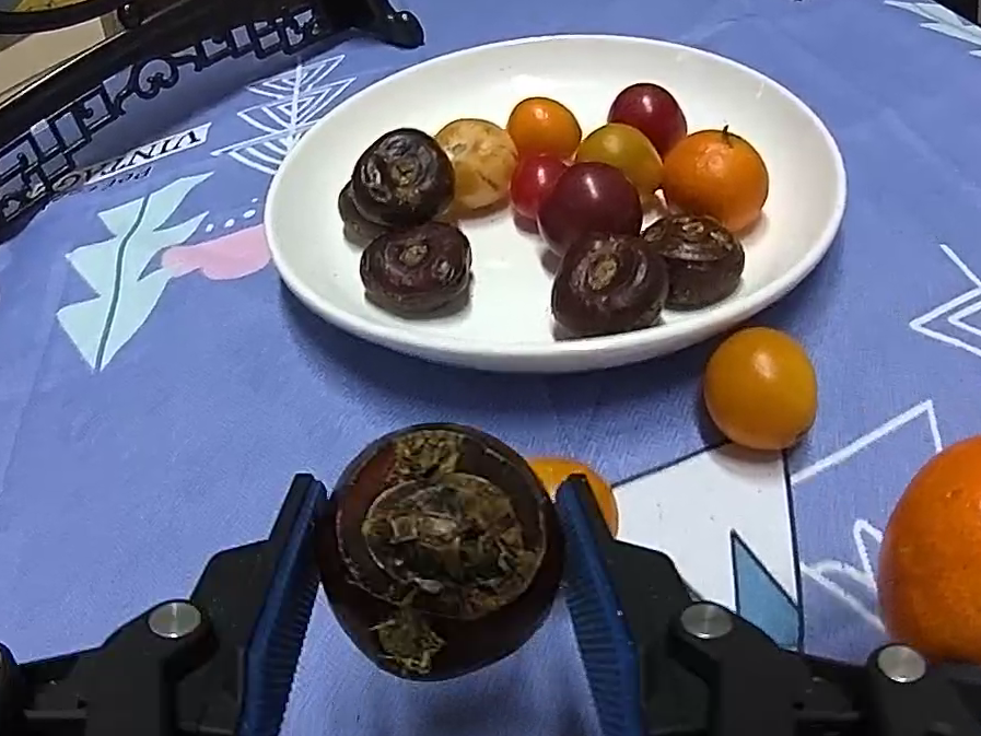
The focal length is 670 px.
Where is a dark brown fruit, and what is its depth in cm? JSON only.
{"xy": [438, 544], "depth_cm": 9.6}
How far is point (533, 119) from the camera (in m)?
0.29
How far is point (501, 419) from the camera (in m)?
0.23
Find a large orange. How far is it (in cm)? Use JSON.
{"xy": [711, 173], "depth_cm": 24.1}
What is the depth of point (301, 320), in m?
0.28
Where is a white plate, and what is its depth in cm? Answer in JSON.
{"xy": [584, 70], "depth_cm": 36.3}
